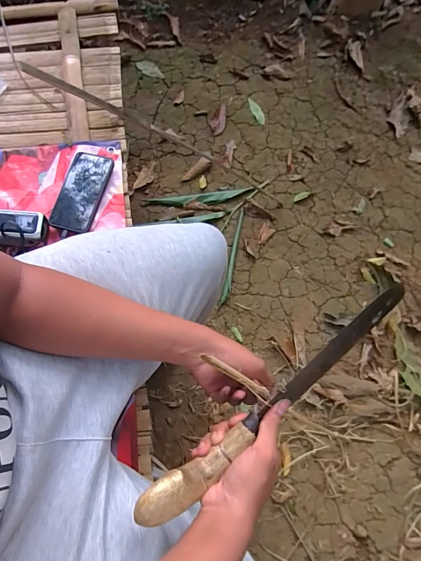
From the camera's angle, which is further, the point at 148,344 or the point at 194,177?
the point at 194,177

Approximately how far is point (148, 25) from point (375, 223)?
3.681 feet

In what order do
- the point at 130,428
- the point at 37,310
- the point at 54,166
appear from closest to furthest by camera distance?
the point at 37,310 < the point at 130,428 < the point at 54,166

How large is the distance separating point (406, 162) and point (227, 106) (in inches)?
25.56

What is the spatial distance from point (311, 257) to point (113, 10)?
85.1 centimetres

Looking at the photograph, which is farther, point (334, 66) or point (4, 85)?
point (334, 66)

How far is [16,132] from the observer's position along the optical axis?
670 millimetres

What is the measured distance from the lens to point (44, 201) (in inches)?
24.63

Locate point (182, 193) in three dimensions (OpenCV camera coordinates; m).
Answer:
(-0.117, -0.278, 1.208)

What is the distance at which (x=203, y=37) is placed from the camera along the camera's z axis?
145.7 centimetres

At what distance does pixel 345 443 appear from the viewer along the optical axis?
101.8 centimetres

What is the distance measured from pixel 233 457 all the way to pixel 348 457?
76.8cm

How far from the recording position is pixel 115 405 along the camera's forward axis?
422mm

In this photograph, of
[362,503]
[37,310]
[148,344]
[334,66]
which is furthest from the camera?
[334,66]

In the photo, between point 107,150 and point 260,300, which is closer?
point 107,150

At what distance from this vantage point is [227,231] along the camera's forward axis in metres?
1.186

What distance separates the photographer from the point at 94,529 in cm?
35.6

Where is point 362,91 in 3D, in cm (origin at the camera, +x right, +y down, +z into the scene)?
(51.3, -66.8, 147.3)

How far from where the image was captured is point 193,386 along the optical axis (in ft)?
3.255

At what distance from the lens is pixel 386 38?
155.3cm

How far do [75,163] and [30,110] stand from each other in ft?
0.548

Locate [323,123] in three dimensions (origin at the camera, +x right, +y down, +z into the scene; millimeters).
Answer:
(366, -542, 1402)

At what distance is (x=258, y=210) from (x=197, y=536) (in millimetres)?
1018
